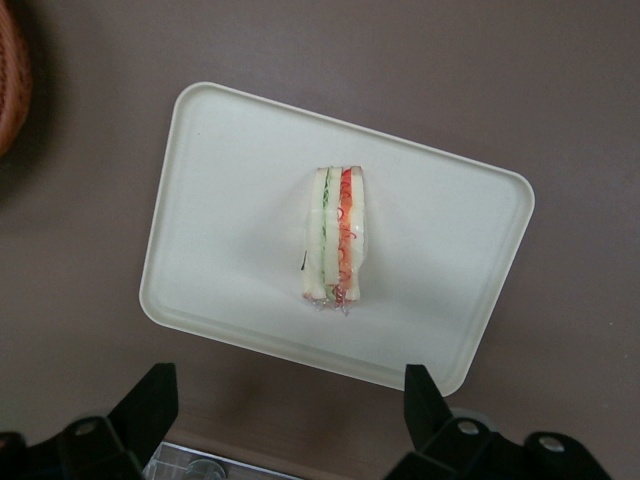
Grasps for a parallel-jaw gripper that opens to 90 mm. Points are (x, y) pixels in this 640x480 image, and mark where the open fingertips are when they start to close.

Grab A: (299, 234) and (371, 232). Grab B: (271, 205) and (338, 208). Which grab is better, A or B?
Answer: A

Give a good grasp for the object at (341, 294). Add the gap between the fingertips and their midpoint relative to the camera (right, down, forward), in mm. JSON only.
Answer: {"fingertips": [[296, 231], [372, 237]], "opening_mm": 77, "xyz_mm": [12, -11, 395]}

